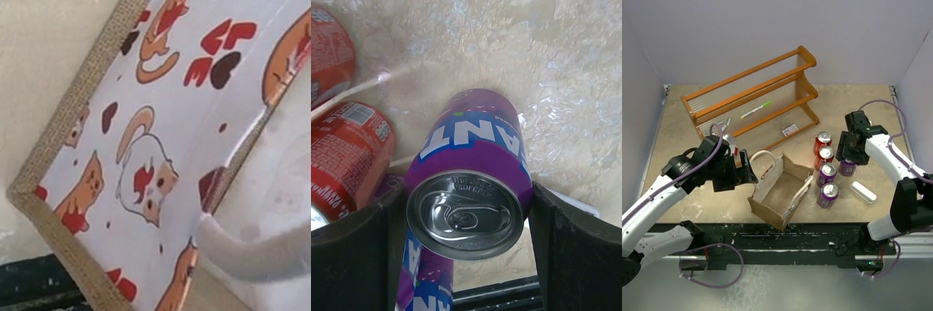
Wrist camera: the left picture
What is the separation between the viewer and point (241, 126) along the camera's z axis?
0.569ft

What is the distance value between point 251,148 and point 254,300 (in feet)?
0.400

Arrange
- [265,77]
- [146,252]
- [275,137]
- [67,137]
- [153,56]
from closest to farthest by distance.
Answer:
[265,77] → [146,252] → [153,56] → [67,137] → [275,137]

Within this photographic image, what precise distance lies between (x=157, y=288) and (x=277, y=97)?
3.00 inches

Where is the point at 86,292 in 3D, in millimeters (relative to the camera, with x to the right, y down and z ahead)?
(-27, 55, 222)

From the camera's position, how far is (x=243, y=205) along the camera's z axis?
35.1 cm

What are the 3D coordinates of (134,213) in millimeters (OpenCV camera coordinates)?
(-8, 23, 215)

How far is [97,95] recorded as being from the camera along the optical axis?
0.280 m

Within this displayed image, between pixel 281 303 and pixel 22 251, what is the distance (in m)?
0.147

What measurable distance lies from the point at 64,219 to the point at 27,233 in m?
0.057

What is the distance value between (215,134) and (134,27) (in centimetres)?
12.2

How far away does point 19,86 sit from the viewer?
290mm

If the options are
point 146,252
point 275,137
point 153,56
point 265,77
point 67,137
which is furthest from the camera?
point 275,137

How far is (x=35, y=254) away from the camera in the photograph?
32.2 cm

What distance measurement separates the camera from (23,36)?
11.15 inches

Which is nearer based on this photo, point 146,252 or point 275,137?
point 146,252

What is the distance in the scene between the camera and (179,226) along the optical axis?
18.5cm

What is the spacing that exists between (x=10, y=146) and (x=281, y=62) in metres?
0.169

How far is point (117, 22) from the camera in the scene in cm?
29.7

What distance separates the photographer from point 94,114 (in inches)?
10.80

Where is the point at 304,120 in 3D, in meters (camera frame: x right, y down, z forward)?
(0.091, -0.021, 0.342)

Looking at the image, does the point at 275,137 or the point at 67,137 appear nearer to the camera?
the point at 67,137
